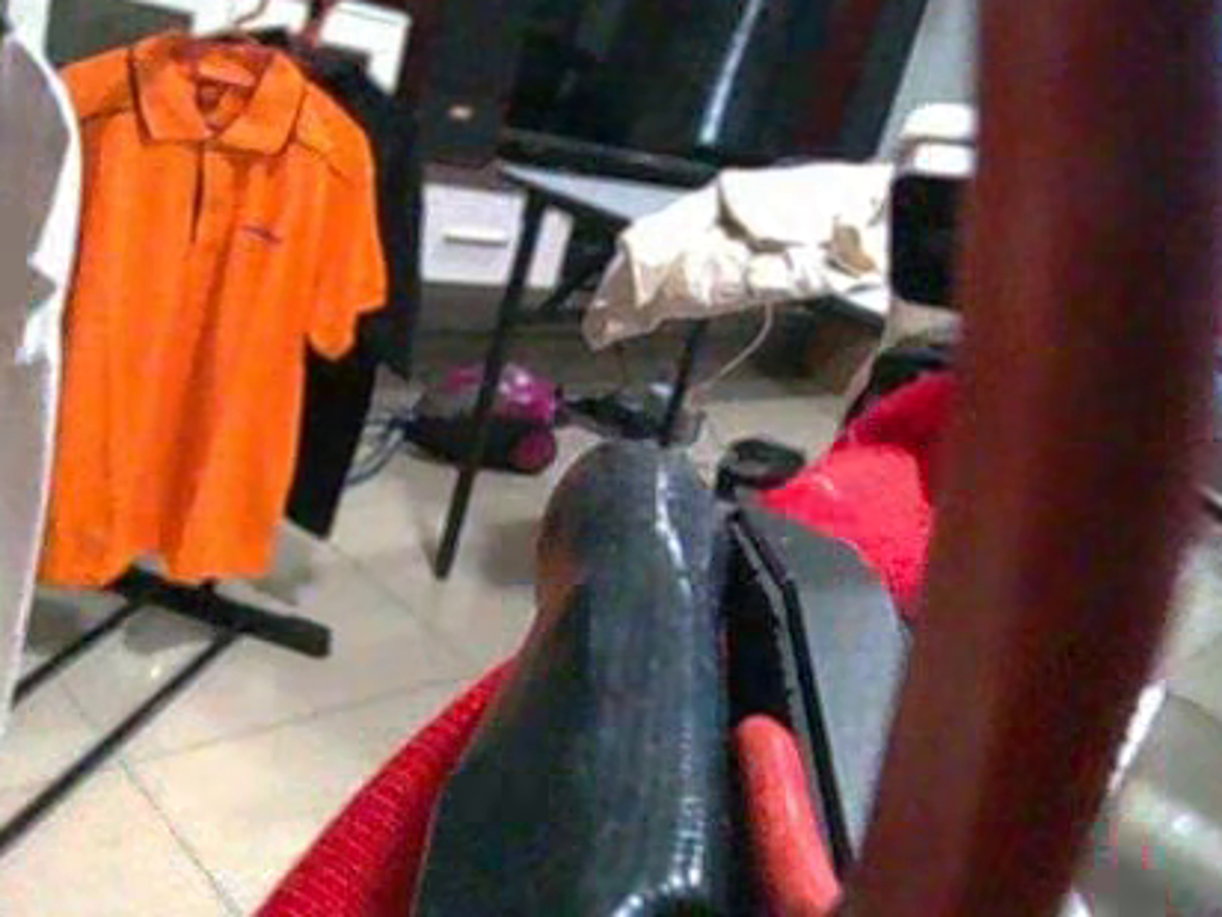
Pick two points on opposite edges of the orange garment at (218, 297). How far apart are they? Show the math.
Real size ≈ 62.3 cm
Edges: (207, 576), (230, 42)
Size in pixels = sqrt((230 - 207)^2 + (576 - 42)^2) = 534 px
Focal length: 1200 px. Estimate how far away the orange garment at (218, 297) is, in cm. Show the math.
Distance = focal length * real size / size in pixels = 1200 * 62.3 / 534 = 140.0 cm
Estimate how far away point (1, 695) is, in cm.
103.5
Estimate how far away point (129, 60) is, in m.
1.29
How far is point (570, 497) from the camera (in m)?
0.09
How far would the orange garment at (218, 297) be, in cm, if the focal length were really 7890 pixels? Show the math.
Distance = focal length * real size / size in pixels = 7890 * 62.3 / 534 = 920.5 cm
